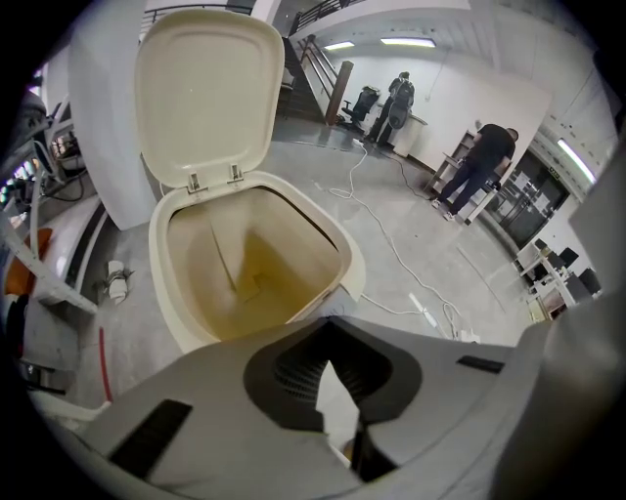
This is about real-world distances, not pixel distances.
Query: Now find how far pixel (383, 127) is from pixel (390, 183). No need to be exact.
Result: 1.3 m
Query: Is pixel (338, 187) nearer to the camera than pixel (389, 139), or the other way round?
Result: Pixel (338, 187)
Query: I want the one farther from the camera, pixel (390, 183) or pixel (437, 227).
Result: Pixel (390, 183)
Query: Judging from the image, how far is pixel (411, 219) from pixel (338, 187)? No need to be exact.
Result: 0.7 m
